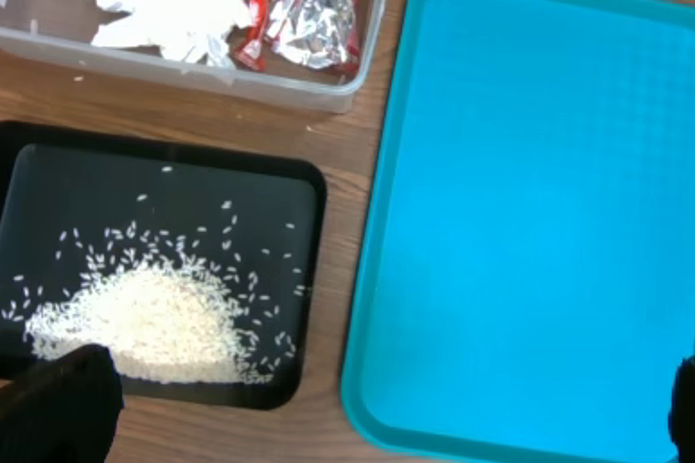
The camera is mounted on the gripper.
The foil wrapper at (313, 36) is positioned to the gripper's left.
Along where the gripper points, the separation between its tips and the foil wrapper at (313, 36) is 42 centimeters.
